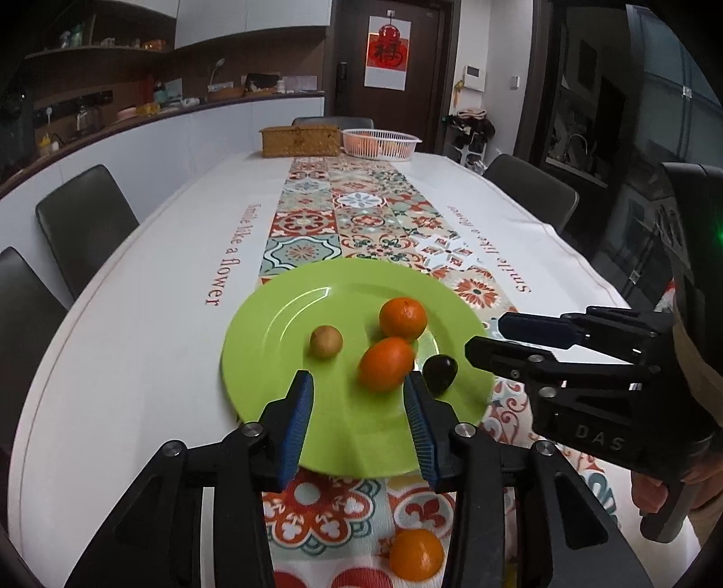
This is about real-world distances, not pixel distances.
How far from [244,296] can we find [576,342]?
0.29m

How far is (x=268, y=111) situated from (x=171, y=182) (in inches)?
28.84

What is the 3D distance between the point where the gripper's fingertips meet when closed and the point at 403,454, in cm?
6.5

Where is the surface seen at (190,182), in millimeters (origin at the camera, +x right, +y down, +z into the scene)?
(-459, -342, 602)

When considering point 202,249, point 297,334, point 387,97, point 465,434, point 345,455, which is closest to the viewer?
point 465,434

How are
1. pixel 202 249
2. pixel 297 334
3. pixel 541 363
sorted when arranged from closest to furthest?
pixel 541 363 < pixel 297 334 < pixel 202 249

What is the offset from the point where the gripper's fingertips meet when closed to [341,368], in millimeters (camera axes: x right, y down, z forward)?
(-13, 13, 82)

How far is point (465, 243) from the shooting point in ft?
1.29

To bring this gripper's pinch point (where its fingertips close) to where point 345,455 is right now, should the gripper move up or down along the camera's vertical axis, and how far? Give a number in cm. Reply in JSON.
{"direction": "down", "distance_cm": 5.4}

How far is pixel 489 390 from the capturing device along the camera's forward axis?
0.18m

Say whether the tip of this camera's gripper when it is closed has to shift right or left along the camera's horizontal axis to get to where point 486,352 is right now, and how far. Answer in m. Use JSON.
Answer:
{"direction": "right", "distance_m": 0.070}

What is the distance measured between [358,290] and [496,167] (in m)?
0.75

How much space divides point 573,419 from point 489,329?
0.20 m

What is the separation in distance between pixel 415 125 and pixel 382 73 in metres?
0.54

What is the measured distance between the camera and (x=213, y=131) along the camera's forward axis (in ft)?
4.42

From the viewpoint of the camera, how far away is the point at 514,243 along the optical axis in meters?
0.42

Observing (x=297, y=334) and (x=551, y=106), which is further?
(x=551, y=106)

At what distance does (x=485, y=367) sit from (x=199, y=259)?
0.35 metres

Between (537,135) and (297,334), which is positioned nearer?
(297,334)

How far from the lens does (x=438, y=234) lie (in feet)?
1.33

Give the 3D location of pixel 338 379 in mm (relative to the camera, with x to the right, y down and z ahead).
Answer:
(-15, 54, 204)

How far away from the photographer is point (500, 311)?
284 millimetres

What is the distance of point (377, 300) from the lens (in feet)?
0.89

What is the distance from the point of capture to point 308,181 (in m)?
0.57

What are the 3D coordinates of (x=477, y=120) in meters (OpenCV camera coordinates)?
(0.870, -1.360, 1.548)

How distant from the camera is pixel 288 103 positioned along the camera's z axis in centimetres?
134.9
